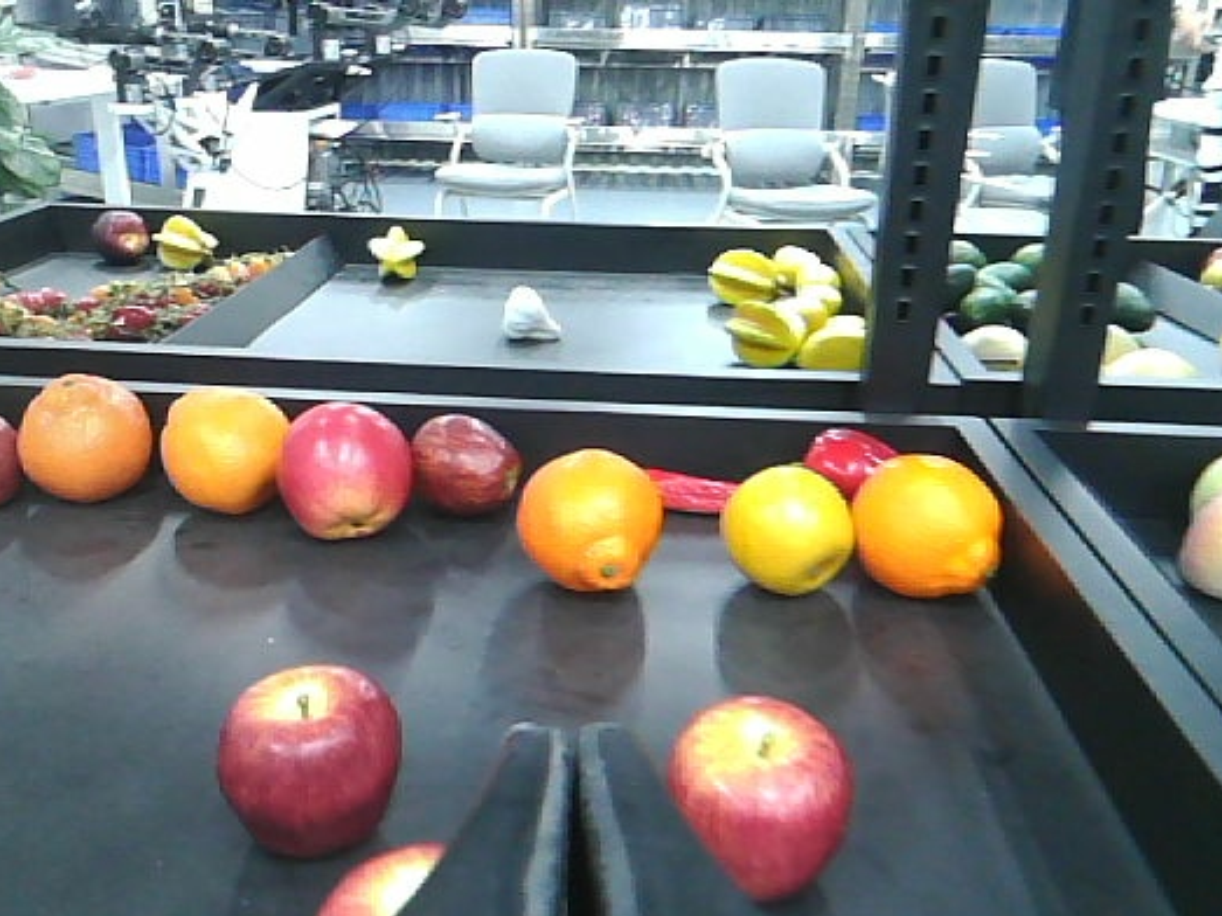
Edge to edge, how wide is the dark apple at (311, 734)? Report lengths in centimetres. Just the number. 7.7
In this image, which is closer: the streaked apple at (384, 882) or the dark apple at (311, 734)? streaked apple
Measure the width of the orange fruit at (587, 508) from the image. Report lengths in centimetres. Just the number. 9.4
